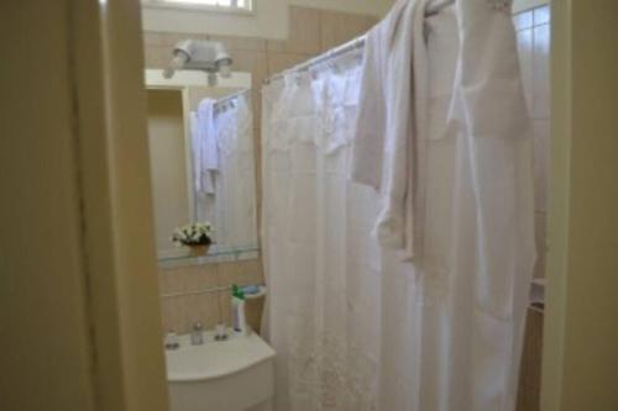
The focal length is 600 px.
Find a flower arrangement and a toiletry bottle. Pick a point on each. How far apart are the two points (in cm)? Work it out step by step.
Flower arrangement: at (193, 235), depth ≈ 221.2 cm
Toiletry bottle: at (239, 311), depth ≈ 224.2 cm
Gap in the image plane ≈ 33.2 cm
Depth gap = 224.2 - 221.2 = 3.0 cm
Straight-line distance = √(gap in the image plane² + depth gap²) = √(33.2² + 3.0²) = 33.3 cm
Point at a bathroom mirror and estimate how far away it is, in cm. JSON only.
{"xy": [190, 158], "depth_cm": 223.3}
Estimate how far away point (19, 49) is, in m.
0.840
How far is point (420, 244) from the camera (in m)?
1.519
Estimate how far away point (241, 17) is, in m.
2.229
